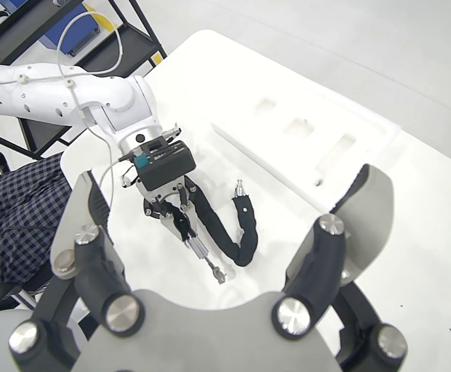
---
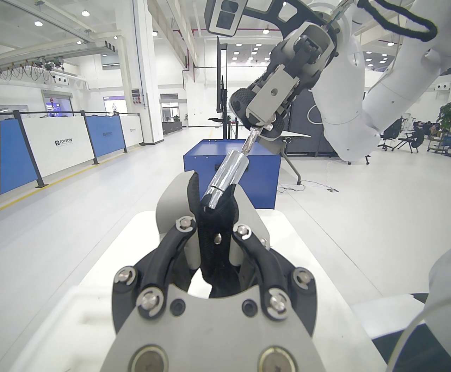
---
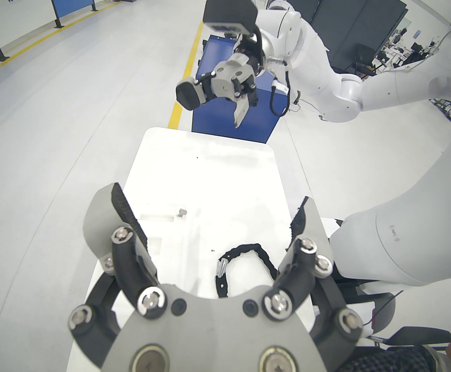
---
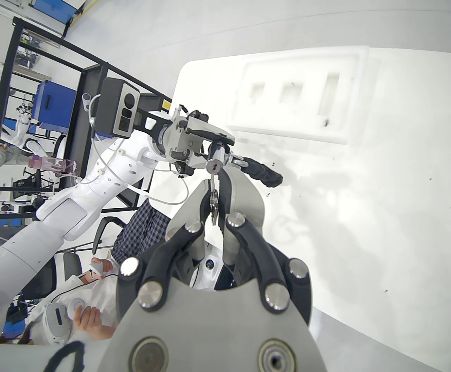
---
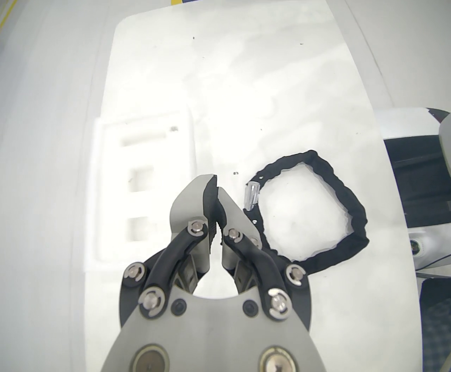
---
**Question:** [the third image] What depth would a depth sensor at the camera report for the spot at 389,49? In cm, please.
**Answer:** The camera sees the spot at 389,49 at a depth of 486.7 centimetres.

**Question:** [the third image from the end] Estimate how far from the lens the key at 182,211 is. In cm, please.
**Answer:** The key at 182,211 appears at a camera distance of 51.1 centimetres.

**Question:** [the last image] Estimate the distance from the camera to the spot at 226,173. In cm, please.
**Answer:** Along the camera's viewing axis, the spot at 226,173 is 32.5 centimetres out.

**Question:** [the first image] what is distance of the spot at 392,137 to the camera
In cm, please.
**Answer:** Seen from the camera, the spot at 392,137 lies at a depth of 39.1 centimetres.

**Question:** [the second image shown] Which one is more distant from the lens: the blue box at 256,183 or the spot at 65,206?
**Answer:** Of the blue box at 256,183 and the spot at 65,206, the more distant from the viewpoint is the spot at 65,206.

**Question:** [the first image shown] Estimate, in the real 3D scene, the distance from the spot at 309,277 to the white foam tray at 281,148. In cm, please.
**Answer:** A string stretched from the spot at 309,277 to the white foam tray at 281,148 would measure 38.9 centimetres.

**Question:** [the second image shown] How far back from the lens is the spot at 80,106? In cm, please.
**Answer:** The distance from the camera to the spot at 80,106 is 539.1 centimetres.

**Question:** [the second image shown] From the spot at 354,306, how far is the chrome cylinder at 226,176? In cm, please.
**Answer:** A string stretched from the spot at 354,306 to the chrome cylinder at 226,176 would measure 82.8 centimetres.

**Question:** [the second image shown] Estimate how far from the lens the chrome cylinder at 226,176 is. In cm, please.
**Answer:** The chrome cylinder at 226,176 sits 12.7 centimetres from the camera.

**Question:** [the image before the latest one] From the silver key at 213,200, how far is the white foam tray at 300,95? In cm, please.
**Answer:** A string stretched from the silver key at 213,200 to the white foam tray at 300,95 would measure 40.2 centimetres.

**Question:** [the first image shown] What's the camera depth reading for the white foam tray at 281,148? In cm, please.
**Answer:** The z-distance from the camera to the white foam tray at 281,148 is 44.0 centimetres.

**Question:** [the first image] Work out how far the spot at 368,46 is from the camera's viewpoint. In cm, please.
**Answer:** The spot at 368,46 appears at a camera distance of 108.6 centimetres.

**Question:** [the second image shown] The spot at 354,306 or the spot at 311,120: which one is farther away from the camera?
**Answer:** Of the two, the spot at 354,306 and the spot at 311,120, the farther is the spot at 311,120.

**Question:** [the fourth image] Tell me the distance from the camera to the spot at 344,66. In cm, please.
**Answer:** The depth of the spot at 344,66 is 33.9 centimetres.

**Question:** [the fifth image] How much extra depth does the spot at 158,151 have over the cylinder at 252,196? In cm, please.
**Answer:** With the cylinder at 252,196 set to zero depth, the spot at 158,151 sits at 4.5 centimetres.

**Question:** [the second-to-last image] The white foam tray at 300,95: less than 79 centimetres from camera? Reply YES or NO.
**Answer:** YES

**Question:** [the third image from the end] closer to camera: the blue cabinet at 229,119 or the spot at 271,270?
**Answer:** Between the blue cabinet at 229,119 and the spot at 271,270, the one more in the foreground is the spot at 271,270.

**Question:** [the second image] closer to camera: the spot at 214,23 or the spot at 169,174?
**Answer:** Of the spot at 214,23 and the spot at 169,174, nearest the camera position is the spot at 214,23.

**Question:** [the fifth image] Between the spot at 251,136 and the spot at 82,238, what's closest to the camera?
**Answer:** Between the spot at 251,136 and the spot at 82,238, the one that comes first in depth is the spot at 251,136.

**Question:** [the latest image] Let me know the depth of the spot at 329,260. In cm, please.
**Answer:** The camera's distance to the spot at 329,260 comes out to 25.6 centimetres.

